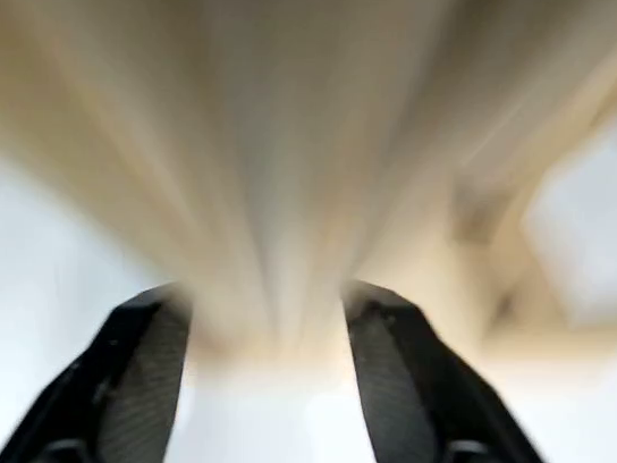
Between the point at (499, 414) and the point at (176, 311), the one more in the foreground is the point at (499, 414).
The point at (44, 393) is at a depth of 0.06 m.
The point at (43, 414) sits 0.06 m from the camera.
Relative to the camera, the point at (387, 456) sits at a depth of 0.07 m.
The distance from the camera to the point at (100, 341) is 0.06 m.
